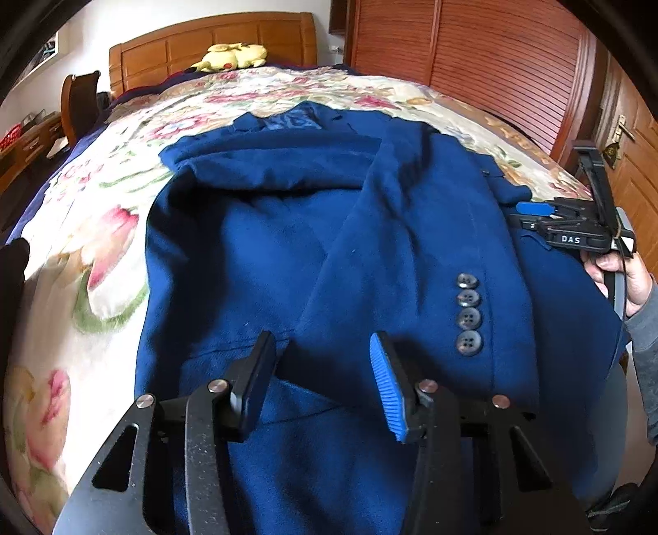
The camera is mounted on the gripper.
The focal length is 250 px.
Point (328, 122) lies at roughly 15.9 in from the camera.
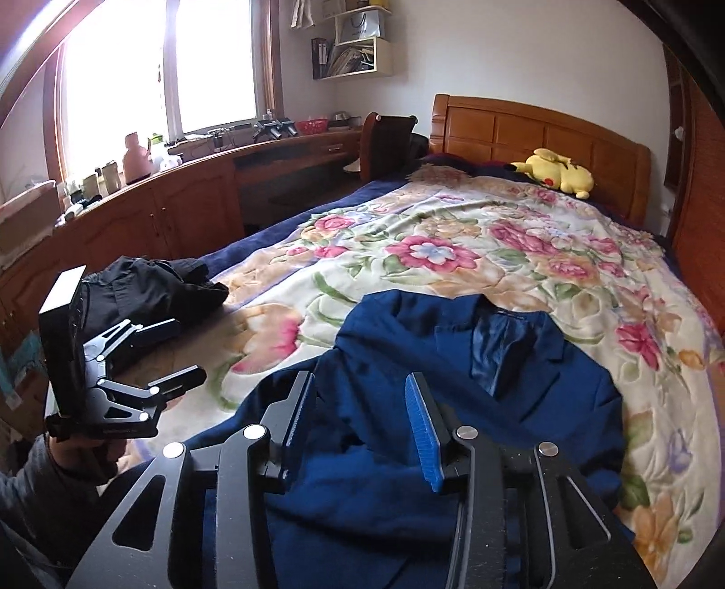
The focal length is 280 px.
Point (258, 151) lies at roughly 46.2 in from the camera.
